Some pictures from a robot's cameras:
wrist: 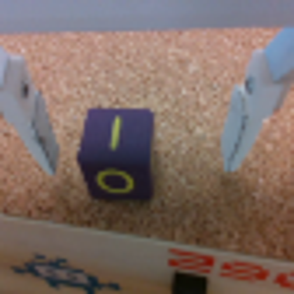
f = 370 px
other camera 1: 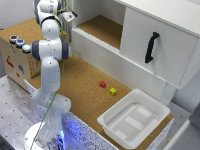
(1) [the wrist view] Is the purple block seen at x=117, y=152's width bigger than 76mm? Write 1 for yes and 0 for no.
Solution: 0
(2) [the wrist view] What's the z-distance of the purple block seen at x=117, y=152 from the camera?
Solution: 176mm
